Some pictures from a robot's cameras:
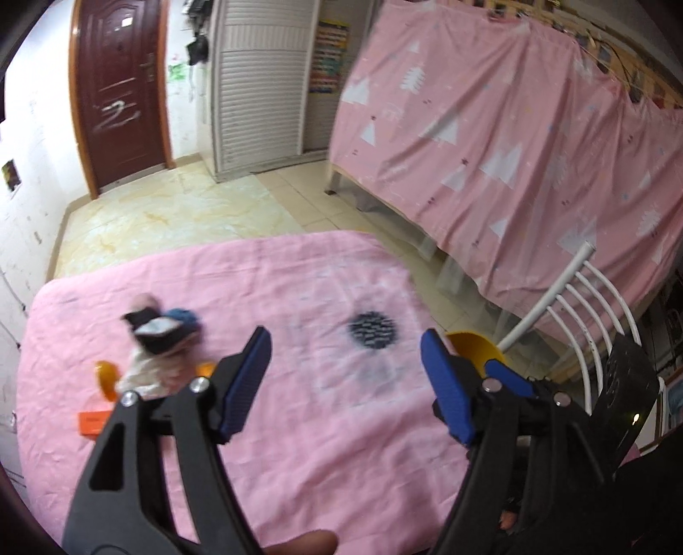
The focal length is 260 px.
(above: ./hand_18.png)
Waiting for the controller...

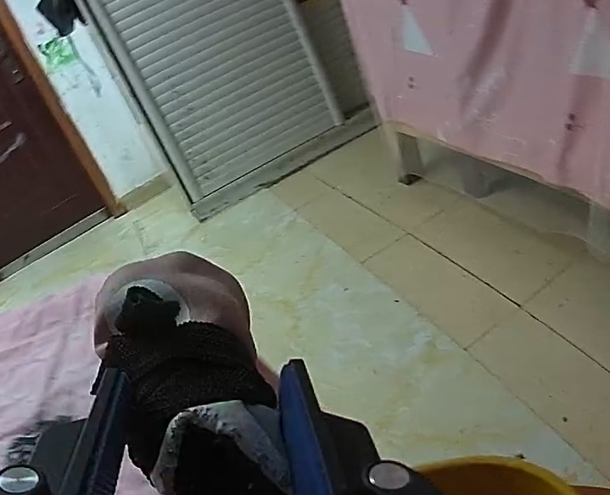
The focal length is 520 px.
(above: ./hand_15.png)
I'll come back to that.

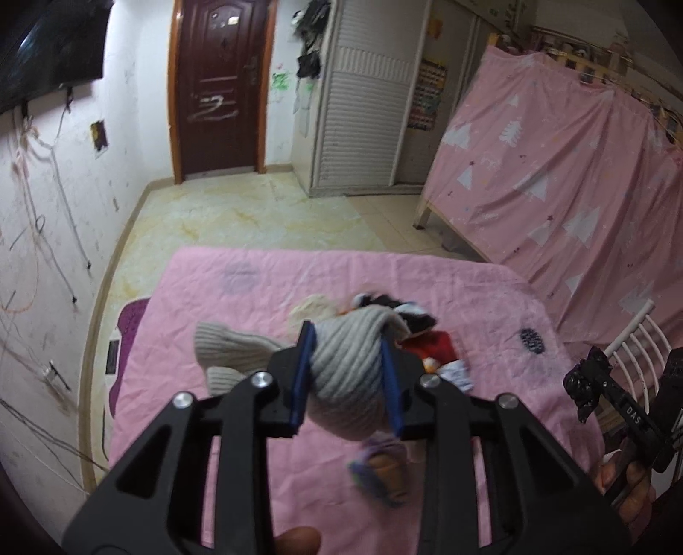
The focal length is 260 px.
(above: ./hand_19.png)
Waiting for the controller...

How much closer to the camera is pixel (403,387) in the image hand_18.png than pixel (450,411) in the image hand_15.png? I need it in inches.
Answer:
32.2
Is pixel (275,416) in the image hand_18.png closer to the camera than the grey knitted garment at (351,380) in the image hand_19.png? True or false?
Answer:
False
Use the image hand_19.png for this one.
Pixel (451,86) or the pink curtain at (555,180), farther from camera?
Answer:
pixel (451,86)
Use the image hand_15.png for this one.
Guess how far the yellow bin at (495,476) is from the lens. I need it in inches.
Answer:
10.8
